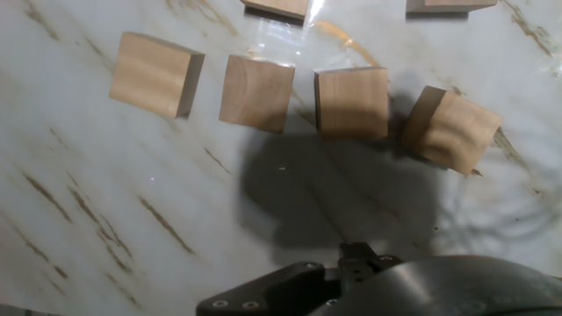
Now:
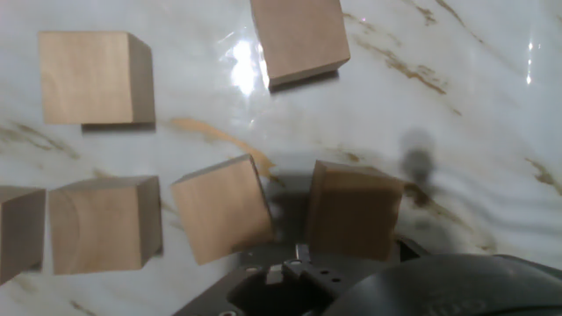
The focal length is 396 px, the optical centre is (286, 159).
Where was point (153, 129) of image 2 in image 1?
[300, 25]
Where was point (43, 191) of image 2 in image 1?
[203, 56]
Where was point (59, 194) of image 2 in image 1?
[237, 60]
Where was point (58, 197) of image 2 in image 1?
[236, 61]
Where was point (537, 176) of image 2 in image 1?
out of view
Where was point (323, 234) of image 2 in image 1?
[426, 143]
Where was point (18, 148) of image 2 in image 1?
[191, 14]
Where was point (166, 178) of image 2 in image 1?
[299, 69]
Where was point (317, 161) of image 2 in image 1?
[429, 87]
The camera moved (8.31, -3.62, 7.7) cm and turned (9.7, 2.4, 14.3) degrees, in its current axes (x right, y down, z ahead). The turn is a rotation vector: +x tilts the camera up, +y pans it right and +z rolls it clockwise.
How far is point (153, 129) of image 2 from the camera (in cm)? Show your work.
Match in image 1: (300, 25)
Lens distortion: small
Without the rotation = (300, 25) rotated by (-9.7, -2.4, -14.3) degrees = (259, 98)
Disparity in x = 259 - 153 = 106 px
Pixels from centre = 259 - 286 = -27 px
Depth = (focal length · move right - pixels from centre · move ahead) / disparity = (396 · 8.31 - (-27) · 7.7) / 106 = (3290.76 - (-207.9)) / 106 = 3498.66 / 106 = 33.0 cm
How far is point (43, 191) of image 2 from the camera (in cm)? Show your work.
Match in image 1: (203, 56)
Lens distortion: small
Without the rotation = (203, 56) rotated by (-9.7, -2.4, -14.3) degrees = (173, 149)
Disparity in x = 173 - 43 = 130 px
Pixels from centre = 173 - 286 = -113 px
Depth = (focal length · move right - pixels from centre · move ahead) / disparity = (396 · 8.31 - (-113) · 7.7) / 130 = (3290.76 - (-870.1)) / 130 = 4160.86 / 130 = 32.0 cm
